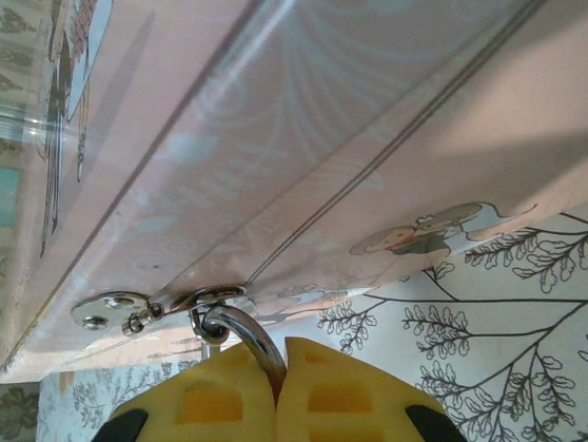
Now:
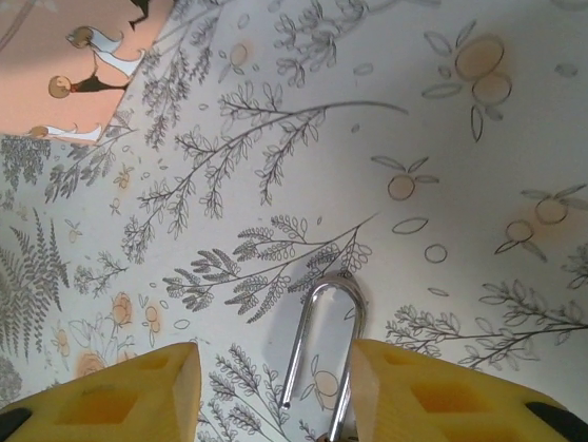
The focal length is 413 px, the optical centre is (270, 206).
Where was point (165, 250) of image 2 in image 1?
out of view
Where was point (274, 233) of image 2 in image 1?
out of view
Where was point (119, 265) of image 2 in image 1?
out of view
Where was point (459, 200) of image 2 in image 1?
out of view
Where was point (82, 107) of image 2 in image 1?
hidden
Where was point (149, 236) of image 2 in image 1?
out of view
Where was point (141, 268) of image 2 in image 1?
out of view
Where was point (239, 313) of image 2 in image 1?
out of view
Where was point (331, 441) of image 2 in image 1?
out of view
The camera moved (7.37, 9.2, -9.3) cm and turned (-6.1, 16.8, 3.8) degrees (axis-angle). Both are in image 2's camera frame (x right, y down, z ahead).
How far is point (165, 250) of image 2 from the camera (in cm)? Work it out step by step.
Match in image 1: out of view, so can't triangulate
Estimated depth ≈ 20.0 cm
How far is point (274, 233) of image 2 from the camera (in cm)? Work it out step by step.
Match in image 1: out of view, so can't triangulate
Estimated depth ≈ 15.9 cm
